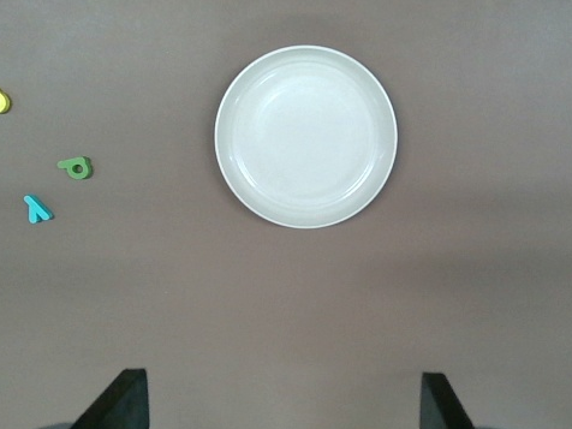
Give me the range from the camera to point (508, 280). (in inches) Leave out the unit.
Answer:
22.1
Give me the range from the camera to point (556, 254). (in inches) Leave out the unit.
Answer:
21.7
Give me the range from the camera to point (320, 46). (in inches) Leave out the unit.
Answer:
18.9
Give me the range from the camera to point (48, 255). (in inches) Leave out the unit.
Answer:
22.7
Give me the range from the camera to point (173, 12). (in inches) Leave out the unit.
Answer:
19.7
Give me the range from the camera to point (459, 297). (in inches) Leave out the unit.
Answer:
22.4
